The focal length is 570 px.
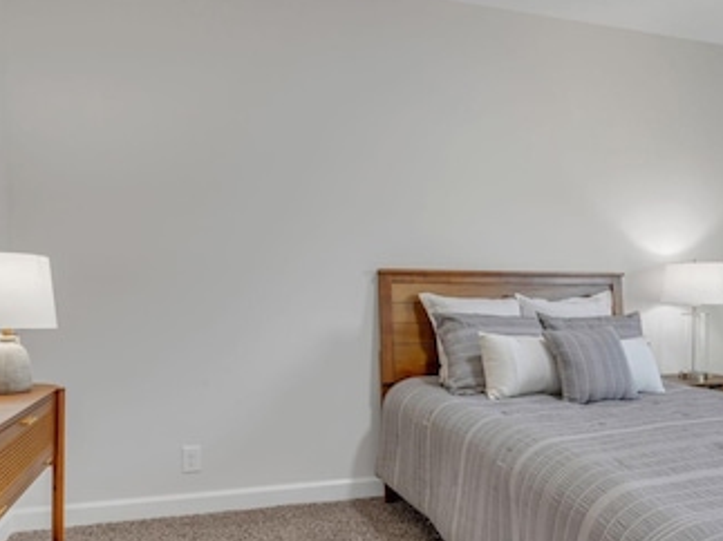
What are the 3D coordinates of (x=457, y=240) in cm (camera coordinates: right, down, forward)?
(53, -16, 315)

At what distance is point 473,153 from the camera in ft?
10.5

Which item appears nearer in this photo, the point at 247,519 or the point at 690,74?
the point at 247,519

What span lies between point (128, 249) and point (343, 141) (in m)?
1.18

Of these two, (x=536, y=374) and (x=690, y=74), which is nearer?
(x=536, y=374)

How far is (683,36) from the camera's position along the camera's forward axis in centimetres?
362

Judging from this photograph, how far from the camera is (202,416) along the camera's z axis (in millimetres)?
2689

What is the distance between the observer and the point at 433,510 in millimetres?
2257

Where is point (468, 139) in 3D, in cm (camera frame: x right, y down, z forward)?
(59, -72, 318)

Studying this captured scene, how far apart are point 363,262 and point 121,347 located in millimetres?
1235

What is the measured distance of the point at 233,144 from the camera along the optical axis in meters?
2.78

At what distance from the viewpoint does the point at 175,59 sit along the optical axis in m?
2.71

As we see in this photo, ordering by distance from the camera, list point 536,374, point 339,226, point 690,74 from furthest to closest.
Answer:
1. point 690,74
2. point 339,226
3. point 536,374

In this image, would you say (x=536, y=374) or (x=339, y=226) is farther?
(x=339, y=226)

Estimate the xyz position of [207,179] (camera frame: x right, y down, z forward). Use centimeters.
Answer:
(-74, -43, 274)

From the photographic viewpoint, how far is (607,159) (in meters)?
3.45

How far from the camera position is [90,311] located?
257 cm

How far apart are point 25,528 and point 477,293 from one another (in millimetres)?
2417

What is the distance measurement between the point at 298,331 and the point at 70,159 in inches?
51.8

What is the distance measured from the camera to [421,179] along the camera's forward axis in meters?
3.09

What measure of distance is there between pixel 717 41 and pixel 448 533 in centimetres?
350

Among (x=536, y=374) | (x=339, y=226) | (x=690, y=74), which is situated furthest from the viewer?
(x=690, y=74)

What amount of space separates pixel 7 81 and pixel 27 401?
164 cm
